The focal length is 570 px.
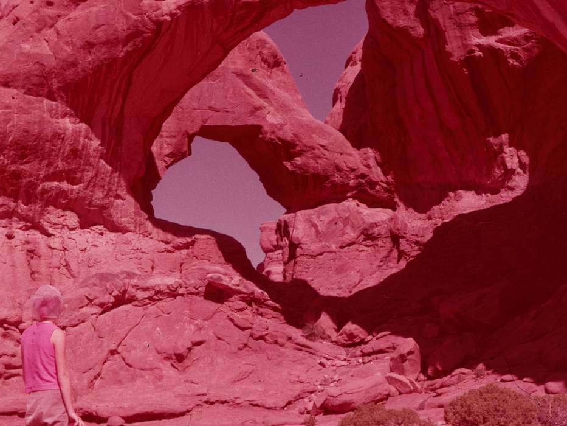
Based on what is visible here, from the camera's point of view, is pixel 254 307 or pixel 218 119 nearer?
pixel 254 307

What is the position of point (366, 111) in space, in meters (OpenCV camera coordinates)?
(3.09, -3.81, 21.35)

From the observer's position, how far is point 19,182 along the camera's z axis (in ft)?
39.8

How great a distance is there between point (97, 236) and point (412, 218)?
10.1 metres

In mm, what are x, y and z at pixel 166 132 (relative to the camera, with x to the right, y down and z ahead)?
(-3684, -2543, 18075)

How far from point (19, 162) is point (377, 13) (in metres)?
12.1

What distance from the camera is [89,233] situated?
43.4 feet

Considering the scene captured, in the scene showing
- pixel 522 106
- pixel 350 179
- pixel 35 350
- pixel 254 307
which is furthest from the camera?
pixel 350 179

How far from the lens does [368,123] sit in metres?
20.7

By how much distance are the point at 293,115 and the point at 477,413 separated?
1453 cm

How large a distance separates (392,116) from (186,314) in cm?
1072

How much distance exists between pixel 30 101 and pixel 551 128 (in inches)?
517

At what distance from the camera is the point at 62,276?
12.3 meters

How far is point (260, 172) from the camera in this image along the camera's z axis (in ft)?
70.9

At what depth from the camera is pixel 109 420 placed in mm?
9812

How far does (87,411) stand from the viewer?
10002 millimetres

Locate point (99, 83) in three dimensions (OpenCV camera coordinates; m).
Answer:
(-4.15, -2.93, 12.95)

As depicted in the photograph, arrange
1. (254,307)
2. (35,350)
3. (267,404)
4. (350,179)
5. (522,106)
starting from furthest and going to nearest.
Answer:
(350,179)
(522,106)
(254,307)
(267,404)
(35,350)

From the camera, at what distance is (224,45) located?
13.8 metres

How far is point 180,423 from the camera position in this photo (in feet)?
33.0

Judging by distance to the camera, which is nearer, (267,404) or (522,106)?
(267,404)

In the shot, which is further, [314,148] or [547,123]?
[314,148]

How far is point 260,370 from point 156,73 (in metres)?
7.27
